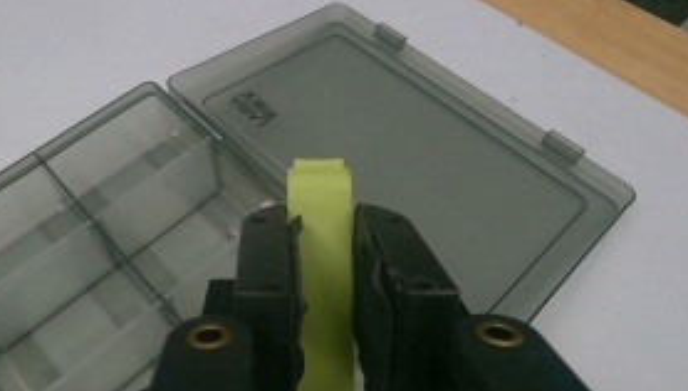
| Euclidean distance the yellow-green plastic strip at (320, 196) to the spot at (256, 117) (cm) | 19 |
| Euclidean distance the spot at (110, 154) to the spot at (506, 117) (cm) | 20 |
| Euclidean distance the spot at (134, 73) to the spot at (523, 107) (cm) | 23 |
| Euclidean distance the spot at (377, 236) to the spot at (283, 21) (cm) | 29 |
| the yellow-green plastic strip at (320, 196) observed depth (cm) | 9 |
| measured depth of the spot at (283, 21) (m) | 0.35 |
